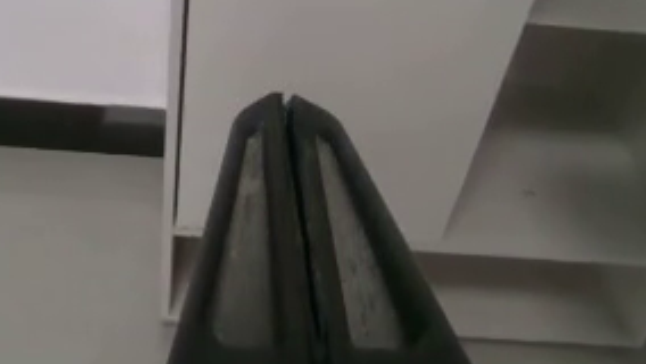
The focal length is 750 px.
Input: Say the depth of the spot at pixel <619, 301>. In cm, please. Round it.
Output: 95 cm
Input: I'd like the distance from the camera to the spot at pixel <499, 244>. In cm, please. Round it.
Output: 81 cm
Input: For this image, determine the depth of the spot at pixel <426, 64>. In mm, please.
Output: 630 mm
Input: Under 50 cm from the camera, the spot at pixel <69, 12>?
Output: no
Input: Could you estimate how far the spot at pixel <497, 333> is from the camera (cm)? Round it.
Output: 90 cm
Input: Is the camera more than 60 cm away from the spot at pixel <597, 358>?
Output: yes
